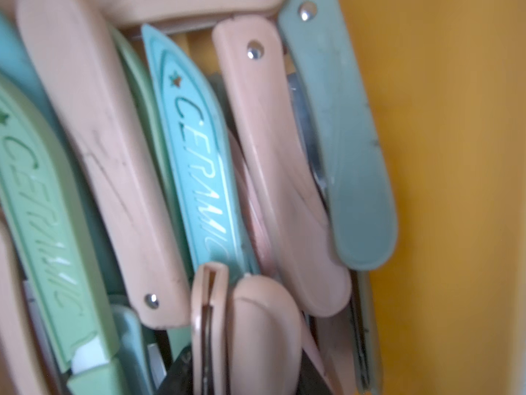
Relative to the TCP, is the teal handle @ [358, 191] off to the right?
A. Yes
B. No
A

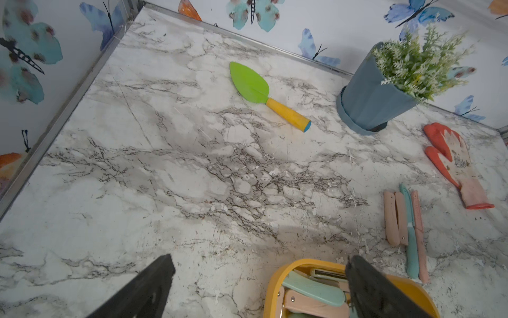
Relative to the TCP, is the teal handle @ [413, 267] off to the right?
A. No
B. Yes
B

